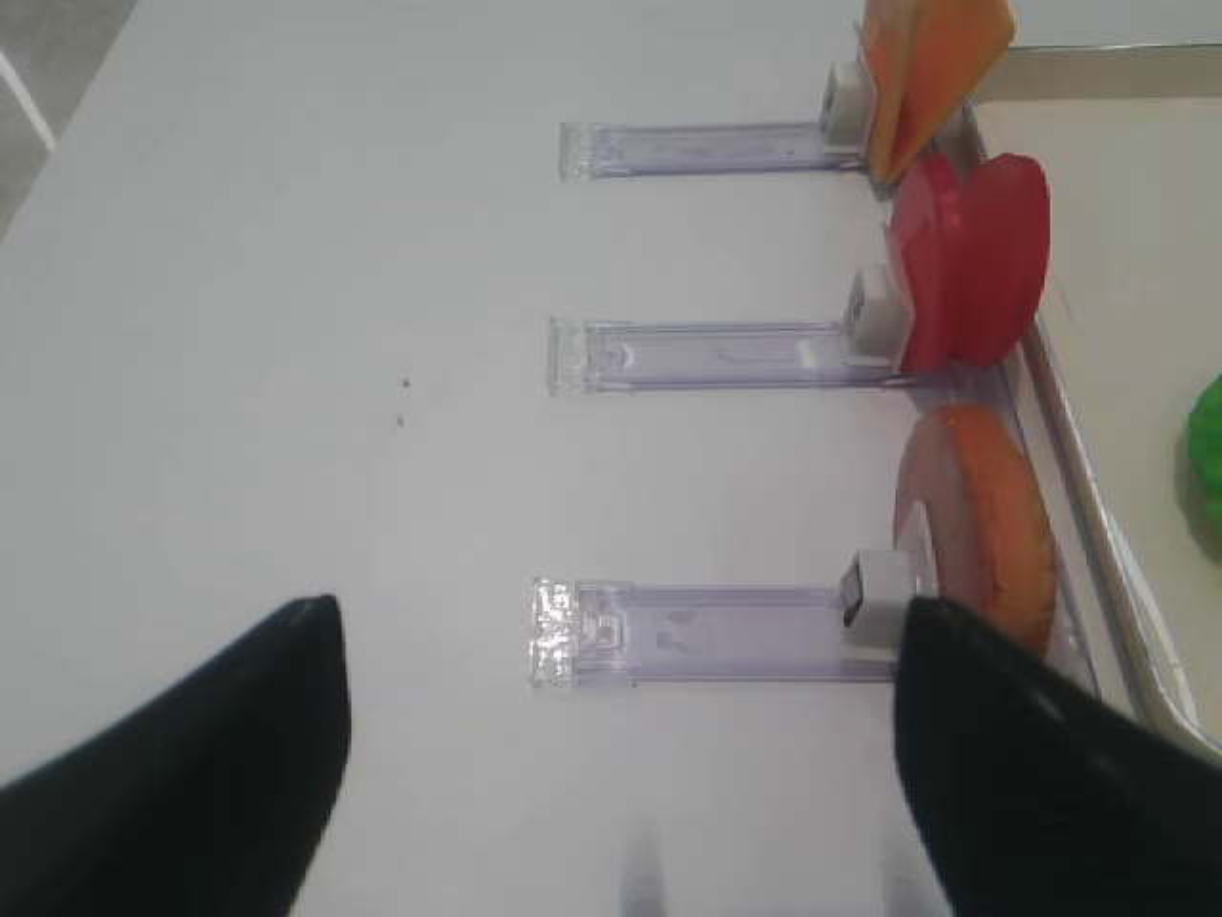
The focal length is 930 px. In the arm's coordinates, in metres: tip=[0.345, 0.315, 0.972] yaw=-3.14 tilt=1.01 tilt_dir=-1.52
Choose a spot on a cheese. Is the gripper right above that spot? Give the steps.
Cheese: at (930, 58)
Where the gripper would land: (666, 907)
Gap right in the image ~ 0.133 m
Gap up in the image ~ 0.326 m
Image right, in the arm's axes = (cos(yaw), sin(yaw)) = (cos(-3.14), sin(-3.14)) = (-1.000, -0.002)
Image up, in the arm's axes = (-sin(yaw), cos(yaw)) = (0.002, -1.000)
Move = gap right * image right + gap up * image up = 0.133 * (-1.000, -0.002) + 0.326 * (0.002, -1.000) = (-0.132, -0.326) m
Goal = tip + move = (0.345, 0.315) + (-0.132, -0.326) = (0.213, -0.011) m
Length of the move = sqrt((-0.132)**2 + (-0.326)**2) = 0.352 m
Lined up (within 0.02 m)? 0.352 >= 0.02, so no
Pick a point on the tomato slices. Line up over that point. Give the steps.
Tomato slices: at (974, 258)
Where the gripper would land: (666, 907)
Gap right in the image ~ 0.121 m
Gap up in the image ~ 0.198 m
Image right, in the arm's axes = (cos(yaw), sin(yaw)) = (cos(-3.14), sin(-3.14)) = (-1.000, -0.002)
Image up, in the arm's axes = (-sin(yaw), cos(yaw)) = (0.002, -1.000)
Move = gap right * image right + gap up * image up = 0.121 * (-1.000, -0.002) + 0.198 * (0.002, -1.000) = (-0.121, -0.198) m
Goal = tip + move = (0.345, 0.315) + (-0.121, -0.198) = (0.224, 0.117) m
Length of the move = sqrt((-0.121)**2 + (-0.198)**2) = 0.232 m
Lined up already (within 0.02 m)? 0.232 >= 0.02, so no
